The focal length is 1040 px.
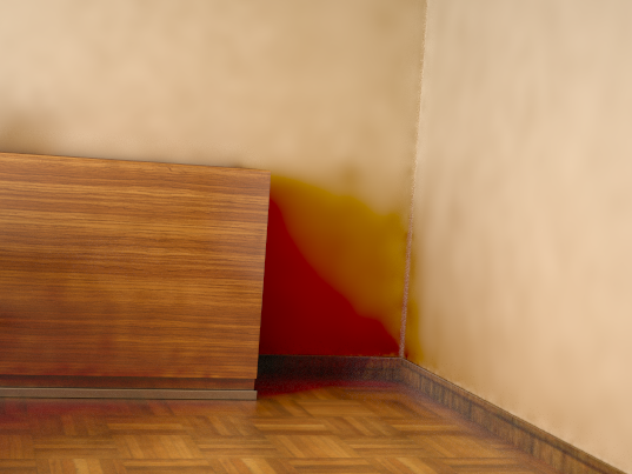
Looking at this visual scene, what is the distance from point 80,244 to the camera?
3.82m

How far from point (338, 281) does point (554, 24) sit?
61.0 inches

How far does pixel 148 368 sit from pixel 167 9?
1487 mm

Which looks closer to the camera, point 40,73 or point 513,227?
point 513,227

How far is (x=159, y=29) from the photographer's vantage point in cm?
427

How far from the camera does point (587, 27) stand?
3413mm

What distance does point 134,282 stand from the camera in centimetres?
389

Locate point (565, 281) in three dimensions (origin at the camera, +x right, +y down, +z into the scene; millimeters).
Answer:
(815, 144, 3489)

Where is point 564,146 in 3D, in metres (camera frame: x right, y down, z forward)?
(0.83, -0.30, 3.52)

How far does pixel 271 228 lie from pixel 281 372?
63 cm

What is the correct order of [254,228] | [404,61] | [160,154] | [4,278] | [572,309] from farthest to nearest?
[404,61]
[160,154]
[254,228]
[4,278]
[572,309]

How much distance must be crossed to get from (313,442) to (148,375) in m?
0.76

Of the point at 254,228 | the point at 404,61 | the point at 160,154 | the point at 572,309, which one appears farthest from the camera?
the point at 404,61

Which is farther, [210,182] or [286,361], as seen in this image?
[286,361]

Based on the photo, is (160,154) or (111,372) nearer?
(111,372)

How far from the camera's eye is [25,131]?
414 cm

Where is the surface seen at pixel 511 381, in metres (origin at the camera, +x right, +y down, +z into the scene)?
(0.69, 0.51, 3.80)

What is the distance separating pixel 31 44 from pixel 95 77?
29cm

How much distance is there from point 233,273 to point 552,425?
1.28 m

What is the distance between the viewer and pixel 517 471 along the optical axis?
3.43 metres

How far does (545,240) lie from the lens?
3616 mm

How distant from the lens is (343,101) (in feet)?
14.9

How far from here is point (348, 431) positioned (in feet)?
12.3
